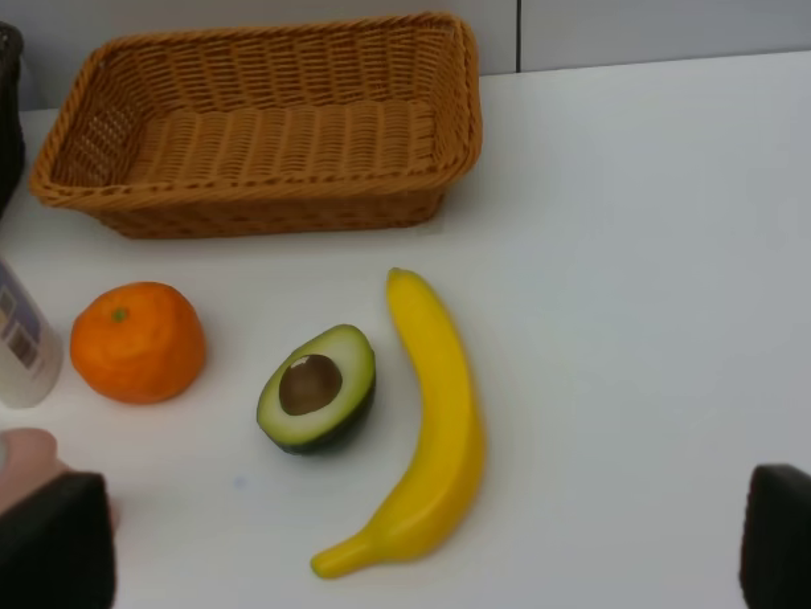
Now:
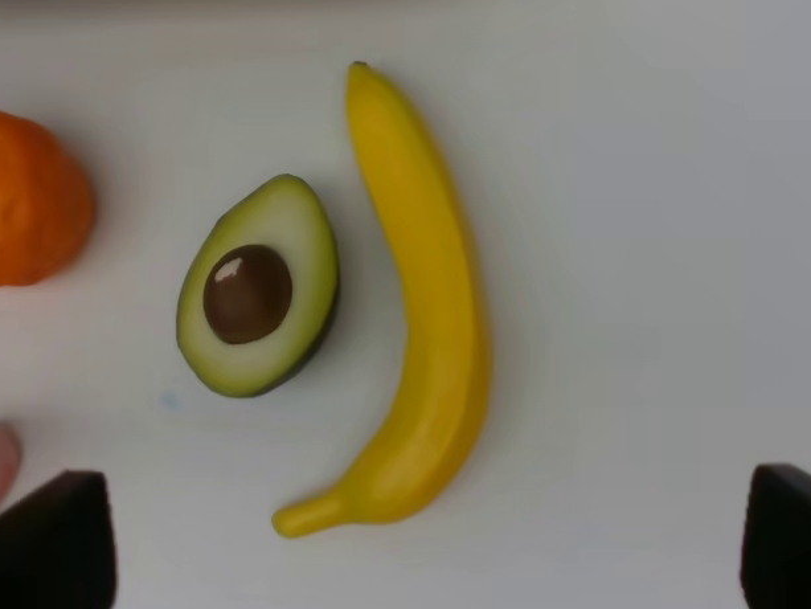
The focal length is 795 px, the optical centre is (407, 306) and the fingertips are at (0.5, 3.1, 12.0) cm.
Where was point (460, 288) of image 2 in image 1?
[461, 377]
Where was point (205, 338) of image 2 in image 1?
[277, 414]
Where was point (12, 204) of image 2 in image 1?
[160, 327]
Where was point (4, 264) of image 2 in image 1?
[145, 366]
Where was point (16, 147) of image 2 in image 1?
[170, 296]
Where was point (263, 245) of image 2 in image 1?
[324, 356]
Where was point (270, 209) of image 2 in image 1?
[330, 340]
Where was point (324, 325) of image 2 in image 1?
[362, 406]
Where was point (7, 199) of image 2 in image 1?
[157, 324]
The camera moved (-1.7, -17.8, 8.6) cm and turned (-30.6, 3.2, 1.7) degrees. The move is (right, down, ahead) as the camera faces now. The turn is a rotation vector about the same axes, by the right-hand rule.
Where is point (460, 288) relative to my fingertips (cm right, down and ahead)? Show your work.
Same point in image 1: (461, 377)
Lens distortion: small
With the camera's turn undone = (461, 377) rotated by (30.6, -3.2, -1.7) degrees = (414, -74)
Disparity in y = -74 − 288 = -362 px
Pixels from centre = -74 − 306 = -380 px
Depth = (focal length × move down − pixels from centre × move ahead) ÷ disparity = (795 × (-17.8) − (-380) × 8.6) ÷ (-362) = (-14151 − (-3268)) ÷ (-362) = -10883 ÷ (-362) = 30.1 cm
Right of the camera = (x − centre x) × depth ÷ focal length = (460 − 407) × 30.1 ÷ 795 = 2.0 cm
Down from the camera = (y − centre y) × depth ÷ focal length = (288 − 306) × 30.1 ÷ 795 = -0.7 cm
Offset = (right, down, depth) − fingertips = (2.0, -0.7, 30.1) − (0.5, 3.1, 12.0) = (1.5, -3.8, 18.1) cm
Between the fingers? no
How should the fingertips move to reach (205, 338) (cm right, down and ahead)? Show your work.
Same point in image 1: (277, 414)
Lens distortion: small
With the camera's turn undone = (277, 414) rotated by (30.6, -3.2, -1.7) degrees = (215, -25)
Disparity in y = -25 − 338 = -363 px
Pixels from centre = -25 − 306 = -331 px
Depth = (focal length × move down − pixels from centre × move ahead) ÷ disparity = (795 × (-17.8) − (-331) × 8.6) ÷ (-363) = (-14151 − (-2846.6)) ÷ (-363) = -11304.4 ÷ (-363) = 31.1 cm
Right of the camera = (x − centre x) × depth ÷ focal length = (205 − 407) × 31.1 ÷ 795 = -7.9 cm
Down from the camera = (y − centre y) × depth ÷ focal length = (338 − 306) × 31.1 ÷ 795 = 1.3 cm
Offset = (right, down, depth) − fingertips = (-7.9, 1.3, 31.1) − (0.5, 3.1, 12.0) = (-8.4, -1.8, 19.1) cm
Between the fingers? no
